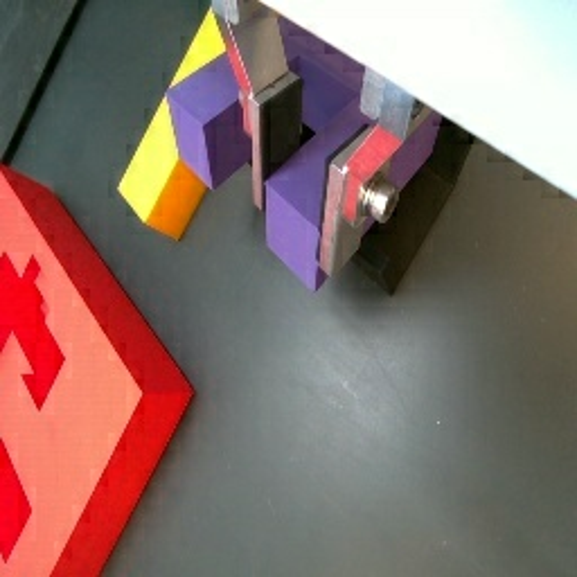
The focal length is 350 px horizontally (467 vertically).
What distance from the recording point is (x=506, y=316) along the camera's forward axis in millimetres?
185

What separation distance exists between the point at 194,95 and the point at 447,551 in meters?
0.22

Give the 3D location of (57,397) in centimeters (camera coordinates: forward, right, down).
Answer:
(22.9, -14.7, 5.2)

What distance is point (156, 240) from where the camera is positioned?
28.5cm

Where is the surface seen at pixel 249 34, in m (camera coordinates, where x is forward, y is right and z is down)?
(0.126, -0.012, -0.069)

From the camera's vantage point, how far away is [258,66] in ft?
0.44

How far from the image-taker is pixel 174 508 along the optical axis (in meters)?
0.24

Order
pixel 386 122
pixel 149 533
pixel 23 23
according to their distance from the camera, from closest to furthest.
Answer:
pixel 386 122
pixel 149 533
pixel 23 23

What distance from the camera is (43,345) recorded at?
0.28 m

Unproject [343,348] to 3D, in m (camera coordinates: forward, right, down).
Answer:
(0.215, 0.038, 0.026)

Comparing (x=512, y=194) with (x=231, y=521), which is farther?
(x=231, y=521)

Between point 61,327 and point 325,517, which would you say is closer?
point 325,517

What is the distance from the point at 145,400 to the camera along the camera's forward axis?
0.21 metres

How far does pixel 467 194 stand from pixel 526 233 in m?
0.03

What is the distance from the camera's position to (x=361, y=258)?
6.77 inches

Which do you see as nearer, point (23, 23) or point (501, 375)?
point (501, 375)

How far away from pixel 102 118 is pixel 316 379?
27.7 centimetres

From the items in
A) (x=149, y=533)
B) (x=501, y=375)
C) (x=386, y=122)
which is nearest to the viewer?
(x=386, y=122)

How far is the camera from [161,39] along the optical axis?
0.32m

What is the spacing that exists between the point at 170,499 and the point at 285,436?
0.09 metres

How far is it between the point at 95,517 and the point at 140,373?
0.08 m

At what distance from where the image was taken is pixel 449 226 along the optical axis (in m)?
0.20

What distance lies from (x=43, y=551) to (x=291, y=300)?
193 millimetres
